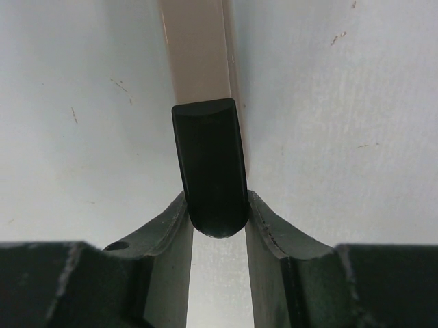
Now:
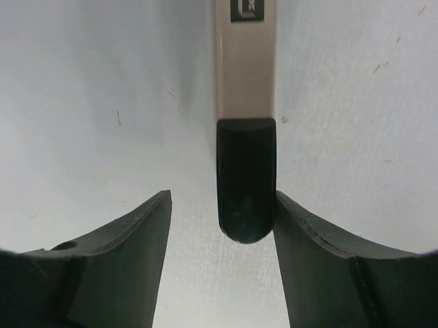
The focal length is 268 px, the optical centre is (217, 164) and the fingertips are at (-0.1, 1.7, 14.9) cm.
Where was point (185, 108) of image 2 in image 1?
[138, 100]
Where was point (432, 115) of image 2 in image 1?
[407, 89]
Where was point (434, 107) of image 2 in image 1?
[409, 80]
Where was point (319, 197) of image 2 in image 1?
[292, 190]
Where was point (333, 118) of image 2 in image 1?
[294, 100]
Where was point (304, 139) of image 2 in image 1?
[265, 126]
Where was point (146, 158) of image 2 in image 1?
[107, 156]
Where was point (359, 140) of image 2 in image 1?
[327, 123]
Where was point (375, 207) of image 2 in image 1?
[357, 199]
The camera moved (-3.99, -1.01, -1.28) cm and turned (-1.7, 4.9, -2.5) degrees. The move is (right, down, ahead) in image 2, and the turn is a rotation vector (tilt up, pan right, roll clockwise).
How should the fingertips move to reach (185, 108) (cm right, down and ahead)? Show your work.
Same point in image 1: (138, 100)
Lens distortion: small
With the camera's turn undone = (138, 100) rotated by (1.7, -4.9, 2.5) degrees = (115, 85)
Parallax in x = 115 - 185 = -70 px
Pixels from centre = 115 - 217 = -102 px
Depth = (focal length * move right - pixels from centre * move ahead) / parallax = (268 * (-3.99) - (-102) * (-1.28)) / (-70) = (-1069.32 - 130.56) / (-70) = -1199.88 / (-70) = 17.1 cm
Right of the camera = (x - centre x) * depth / focal length = (185 - 217) * 17.1 / 268 = -2.0 cm
Down from the camera = (y - centre y) * depth / focal length = (108 - 164) * 17.1 / 268 = -3.6 cm
Offset = (right, down, depth) - fingertips = (-2.0, -3.6, 17.1) - (-0.1, 1.7, 14.9) = (-1.9, -5.3, 2.2) cm
Would the fingertips close on that exact spot? no
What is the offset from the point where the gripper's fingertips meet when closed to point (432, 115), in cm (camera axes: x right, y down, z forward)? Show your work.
Same point in image 1: (407, 89)
Lens distortion: small
With the camera's turn undone = (407, 89) rotated by (1.7, -4.9, 2.5) degrees = (379, 92)
Parallax in x = 379 - 432 = -53 px
Pixels from centre = 379 - 217 = 162 px
Depth = (focal length * move right - pixels from centre * move ahead) / parallax = (268 * (-3.99) - 162 * (-1.28)) / (-53) = (-1069.32 - (-207.36)) / (-53) = -861.96 / (-53) = 16.3 cm
Right of the camera ≈ 13.5 cm
Down from the camera ≈ -3.0 cm
Offset = (right, down, depth) - fingertips = (13.5, -3.0, 16.3) - (-0.1, 1.7, 14.9) = (13.6, -4.7, 1.4) cm
Would the fingertips close on that exact spot? no
